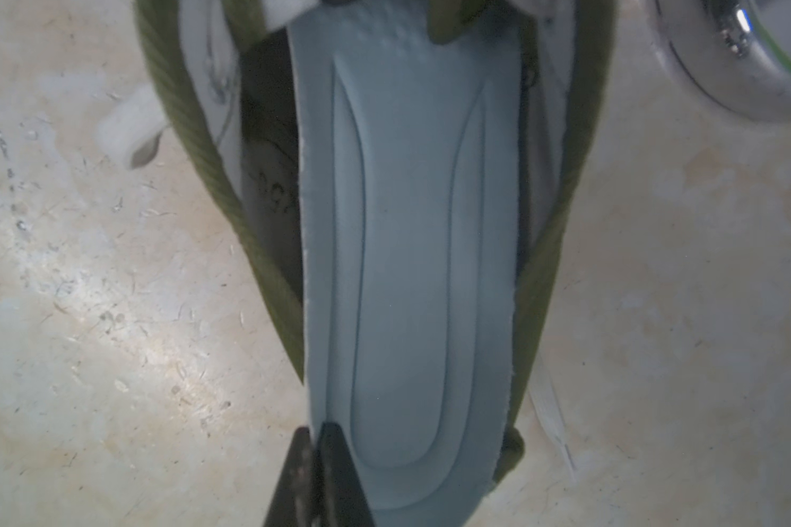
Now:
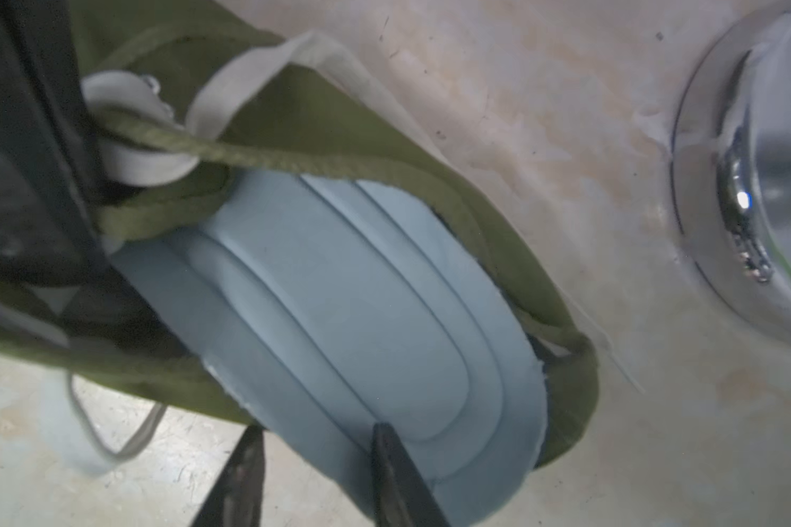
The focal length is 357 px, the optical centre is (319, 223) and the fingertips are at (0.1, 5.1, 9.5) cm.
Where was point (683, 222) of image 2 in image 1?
[660, 1]
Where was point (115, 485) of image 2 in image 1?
[113, 330]
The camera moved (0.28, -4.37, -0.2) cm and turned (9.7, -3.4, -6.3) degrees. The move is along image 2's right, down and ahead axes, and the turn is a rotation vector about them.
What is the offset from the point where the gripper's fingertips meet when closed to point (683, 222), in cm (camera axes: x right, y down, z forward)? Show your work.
Same point in image 1: (660, 1)
Lens distortion: small, but non-square pixels can throw off triangulation
Depth: about 15.4 cm
Right of the camera = (x - centre x) * depth / focal length = (683 - 319) * 15.4 / 357 = 15.7 cm
Down from the camera = (y - centre y) * depth / focal length = (222 - 223) * 15.4 / 357 = 0.0 cm
Offset = (right, down, depth) - fingertips = (15.7, 0.0, 15.4) - (0.1, 5.1, 9.5) = (15.6, -5.1, 5.9) cm
Would closing now pinch that exact spot? no
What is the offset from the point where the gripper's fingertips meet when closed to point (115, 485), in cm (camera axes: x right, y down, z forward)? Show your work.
Same point in image 1: (113, 330)
Lens distortion: small, but non-square pixels can throw off triangulation
Depth: about 14.5 cm
Right of the camera: about -8.3 cm
Down from the camera: about 9.9 cm
Offset = (right, down, depth) - fingertips = (-8.3, 9.9, 14.5) - (0.1, 5.1, 9.5) = (-8.4, 4.8, 5.0) cm
Would closing now pinch that exact spot? no
